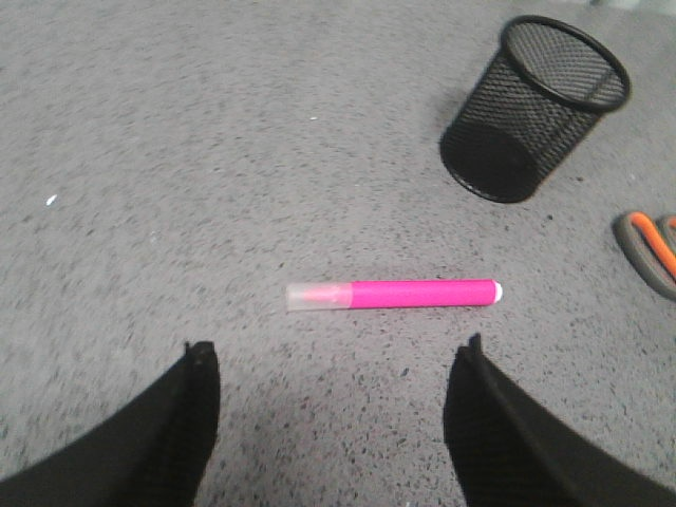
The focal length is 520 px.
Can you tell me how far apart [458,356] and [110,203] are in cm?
24.5

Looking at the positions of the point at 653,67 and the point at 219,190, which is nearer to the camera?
the point at 219,190

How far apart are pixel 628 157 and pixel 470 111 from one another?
7.35 inches

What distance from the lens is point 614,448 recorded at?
28.9 cm

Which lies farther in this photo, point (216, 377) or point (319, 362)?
point (319, 362)

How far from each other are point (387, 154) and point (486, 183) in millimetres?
72

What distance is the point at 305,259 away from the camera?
307mm

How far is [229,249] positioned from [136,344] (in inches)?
2.82

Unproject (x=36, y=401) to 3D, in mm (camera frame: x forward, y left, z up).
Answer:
(228, 131, -73)

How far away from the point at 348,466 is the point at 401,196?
0.177m

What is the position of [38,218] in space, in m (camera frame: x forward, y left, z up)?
(0.277, 0.158, 0.008)

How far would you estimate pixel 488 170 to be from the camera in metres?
0.359

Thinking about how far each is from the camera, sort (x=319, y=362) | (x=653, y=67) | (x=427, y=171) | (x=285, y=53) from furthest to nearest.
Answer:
(x=653, y=67), (x=285, y=53), (x=427, y=171), (x=319, y=362)

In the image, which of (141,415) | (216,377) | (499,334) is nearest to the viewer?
(141,415)

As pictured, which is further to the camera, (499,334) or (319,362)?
(499,334)

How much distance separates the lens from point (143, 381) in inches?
9.63

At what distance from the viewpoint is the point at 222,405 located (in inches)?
4.22

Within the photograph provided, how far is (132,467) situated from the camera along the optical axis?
0.067 m

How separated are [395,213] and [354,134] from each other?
73 millimetres

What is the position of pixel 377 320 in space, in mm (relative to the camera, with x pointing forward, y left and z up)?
(297, -22, -50)

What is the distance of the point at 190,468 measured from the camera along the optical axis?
3.54 inches

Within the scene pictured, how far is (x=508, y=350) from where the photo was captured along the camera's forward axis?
30.8 centimetres

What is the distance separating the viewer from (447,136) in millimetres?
387
